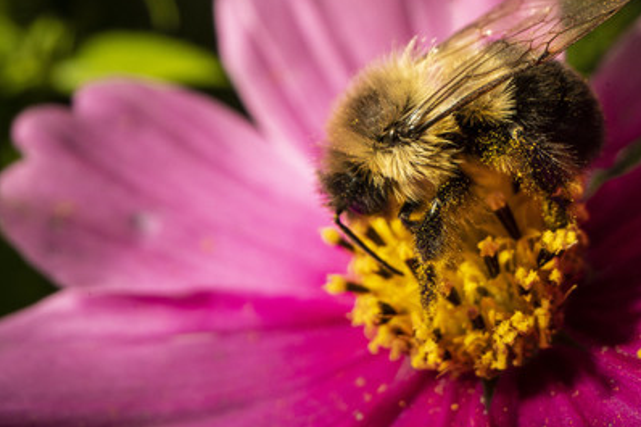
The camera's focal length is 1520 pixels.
From the look of it, the green leaf at column 139, row 62 is 0.091m from the camera.
Along the camera's viewing axis, the pink petal at column 161, row 195 is 0.082m out.
The bumblebee is at a depth of 0.064m.
